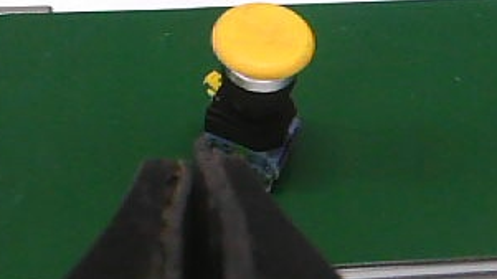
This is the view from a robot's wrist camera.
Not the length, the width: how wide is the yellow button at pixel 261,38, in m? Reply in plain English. Width-wise, the yellow button at pixel 261,38 comes in at 0.039 m.
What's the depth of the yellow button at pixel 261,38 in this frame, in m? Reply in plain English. In this image, the depth of the yellow button at pixel 261,38 is roughly 0.302 m.
